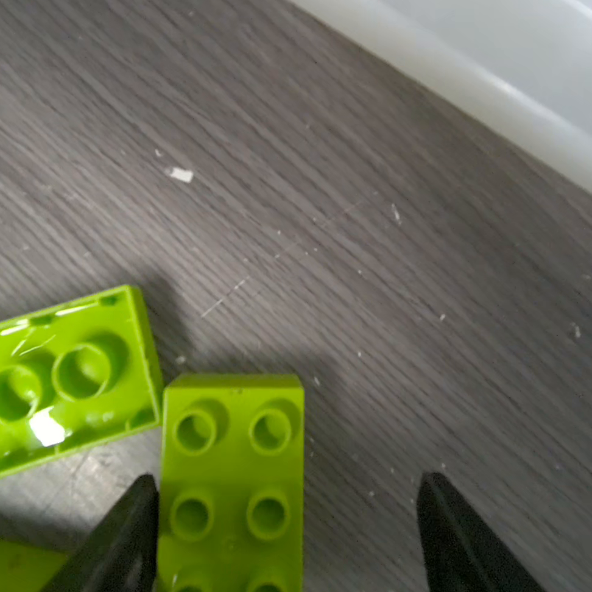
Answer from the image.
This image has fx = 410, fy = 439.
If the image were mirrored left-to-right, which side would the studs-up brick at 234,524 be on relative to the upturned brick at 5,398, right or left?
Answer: Left
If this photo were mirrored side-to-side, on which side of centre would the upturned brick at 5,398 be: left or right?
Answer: Right
